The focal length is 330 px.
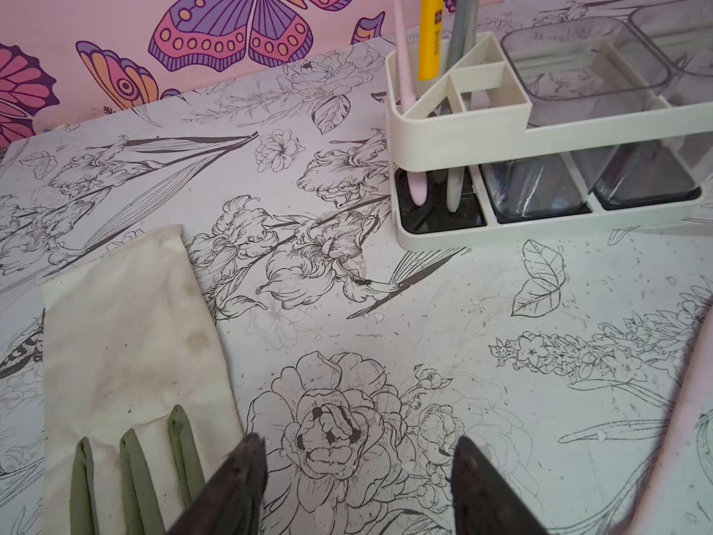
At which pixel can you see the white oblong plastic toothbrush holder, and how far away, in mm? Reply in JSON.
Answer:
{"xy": [592, 124], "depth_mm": 178}

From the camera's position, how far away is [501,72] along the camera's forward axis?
197 mm

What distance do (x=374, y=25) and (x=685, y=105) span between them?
0.419 meters

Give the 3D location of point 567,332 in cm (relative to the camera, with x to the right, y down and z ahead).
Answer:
(14.2, 4.1, 22.3)

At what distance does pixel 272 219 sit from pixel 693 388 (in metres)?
0.318

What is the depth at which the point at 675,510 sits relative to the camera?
172 mm

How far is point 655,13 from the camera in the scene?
206 millimetres

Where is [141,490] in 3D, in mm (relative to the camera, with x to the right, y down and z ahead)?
(-127, 124, 197)

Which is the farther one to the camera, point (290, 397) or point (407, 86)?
point (290, 397)

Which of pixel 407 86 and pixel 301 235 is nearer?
pixel 407 86

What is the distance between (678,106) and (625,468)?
188mm

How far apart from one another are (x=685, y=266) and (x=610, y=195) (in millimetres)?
68

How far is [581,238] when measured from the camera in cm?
25.8

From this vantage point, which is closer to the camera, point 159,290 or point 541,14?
point 159,290

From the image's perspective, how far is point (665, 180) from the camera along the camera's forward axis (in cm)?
23.1

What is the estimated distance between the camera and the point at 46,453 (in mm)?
224

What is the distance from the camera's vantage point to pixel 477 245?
0.265 metres

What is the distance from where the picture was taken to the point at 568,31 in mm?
211
